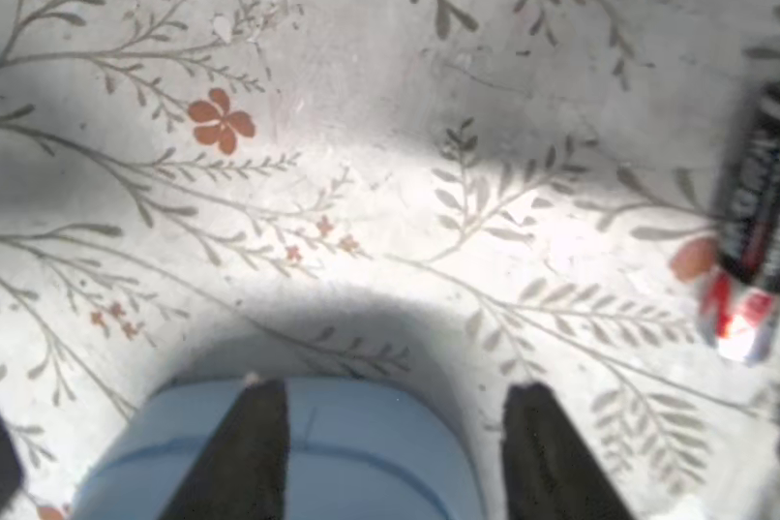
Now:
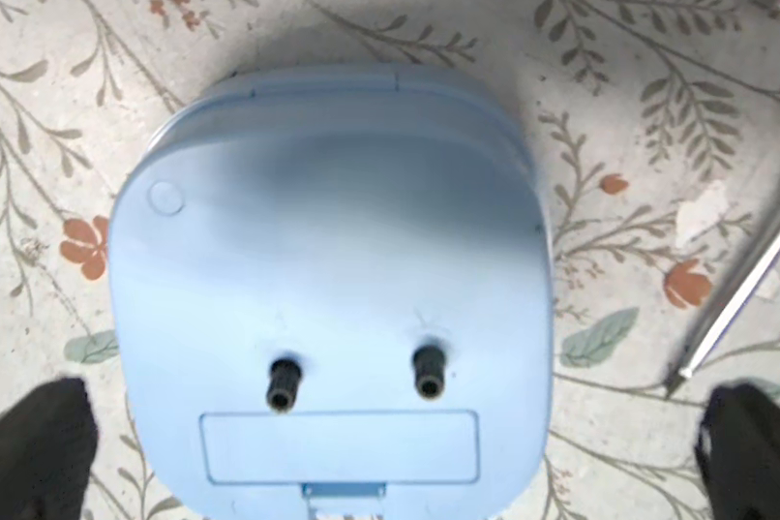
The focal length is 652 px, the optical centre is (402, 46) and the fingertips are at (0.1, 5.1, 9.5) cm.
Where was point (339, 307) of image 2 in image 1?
out of view
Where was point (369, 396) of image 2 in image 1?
out of view
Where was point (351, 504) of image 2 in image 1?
out of view
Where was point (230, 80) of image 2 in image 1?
[169, 394]
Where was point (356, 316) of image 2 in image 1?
out of view
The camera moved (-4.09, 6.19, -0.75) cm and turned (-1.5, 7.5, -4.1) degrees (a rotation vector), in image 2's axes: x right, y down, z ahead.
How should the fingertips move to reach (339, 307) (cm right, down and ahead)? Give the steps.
In image 1: out of view, so can't triangulate
Depth ≈ 13.0 cm
Right of the camera ≈ -1.3 cm
Down from the camera ≈ 4.9 cm
From the fingertips = (right, down, depth) - fingertips = (-1.3, 4.9, 13.0) - (0.1, 5.1, 9.5) = (-1.4, -0.2, 3.5) cm
Between the fingers? no
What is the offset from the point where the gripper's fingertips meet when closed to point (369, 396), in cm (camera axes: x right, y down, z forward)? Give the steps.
In image 1: out of view, so can't triangulate
Depth ≈ 13.4 cm
Right of the camera ≈ -0.7 cm
Down from the camera ≈ 6.7 cm
From the fingertips = (right, down, depth) - fingertips = (-0.7, 6.7, 13.4) - (0.1, 5.1, 9.5) = (-0.8, 1.6, 3.9) cm
Between the fingers? no
